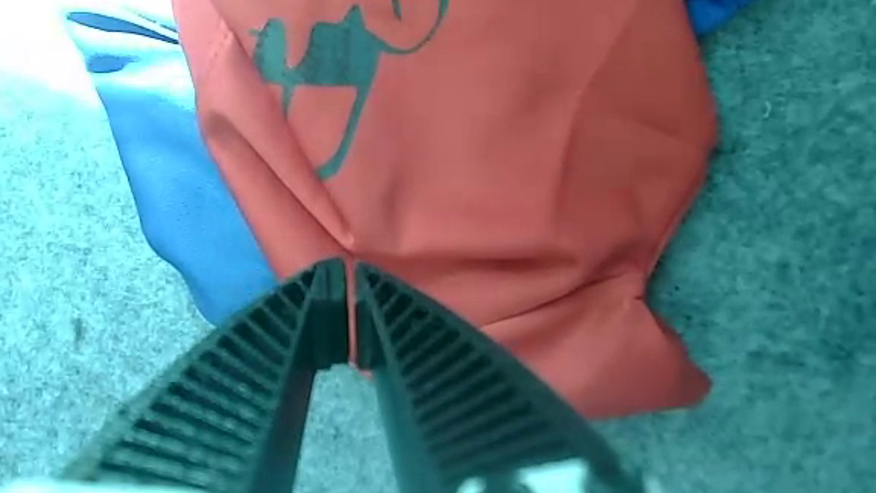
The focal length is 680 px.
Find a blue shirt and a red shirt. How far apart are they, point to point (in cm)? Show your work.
Blue shirt: at (184, 210), depth ≈ 21.2 cm
Red shirt: at (511, 72), depth ≈ 19.3 cm
Offset in the image plane ≈ 10.5 cm
Depth offset = 21.2 - 19.3 = 1.9 cm
Distance = sqrt(offset in the image plane^2 + depth offset^2) = sqrt(10.5^2 + 1.9^2) = 10.7 cm
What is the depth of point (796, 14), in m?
0.20
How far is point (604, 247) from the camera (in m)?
0.19
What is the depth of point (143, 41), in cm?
21.7
